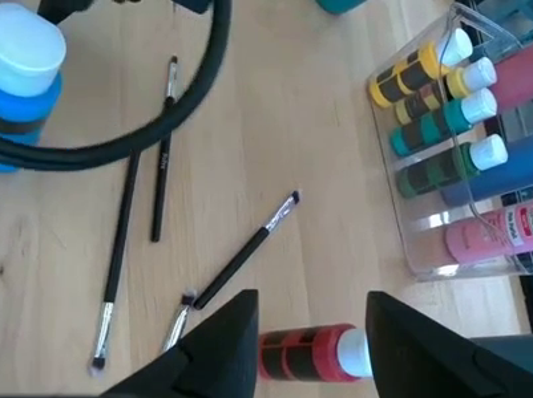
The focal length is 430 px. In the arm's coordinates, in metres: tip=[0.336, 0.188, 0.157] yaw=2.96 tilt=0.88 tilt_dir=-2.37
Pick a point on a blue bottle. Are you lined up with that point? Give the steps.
Blue bottle: at (11, 104)
Spot straight below the gripper: (117, 347)
Error right in the image ≈ -0.075 m
Error up in the image ≈ 0.087 m
Image right, in the arm's axes = (cos(yaw), sin(yaw)) = (cos(2.96), sin(2.96)) = (-0.984, 0.181)
Image up, in the arm's axes = (-sin(yaw), cos(yaw)) = (-0.181, -0.984)
Move = error right × image right + error up × image up = -0.075 × (-0.984, 0.181) + 0.087 × (-0.181, -0.984) = (0.058, -0.099) m
New position = tip + move = (0.336, 0.188) + (0.058, -0.099) = (0.394, 0.089) m
Length of the move = √(0.058² + (-0.099)²) = 0.115 m
Lined up (within 0.02 m)? 0.115 ≥ 0.02, so no
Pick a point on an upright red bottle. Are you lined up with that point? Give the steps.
Upright red bottle: at (311, 357)
Spot straight below the gripper: (117, 347)
Error right in the image ≈ 0.095 m
Error up in the image ≈ -0.004 m
Image right, in the arm's axes = (cos(yaw), sin(yaw)) = (cos(2.96), sin(2.96)) = (-0.984, 0.181)
Image up, in the arm's axes = (-sin(yaw), cos(yaw)) = (-0.181, -0.984)
Move = error right × image right + error up × image up = 0.095 × (-0.984, 0.181) + (-0.004) × (-0.181, -0.984) = (-0.093, 0.021) m
New position = tip + move = (0.336, 0.188) + (-0.093, 0.021) = (0.243, 0.209) m
Length of the move = √((-0.093)² + 0.021²) = 0.095 m
Lined up (within 0.02 m)? 0.095 ≥ 0.02, so no
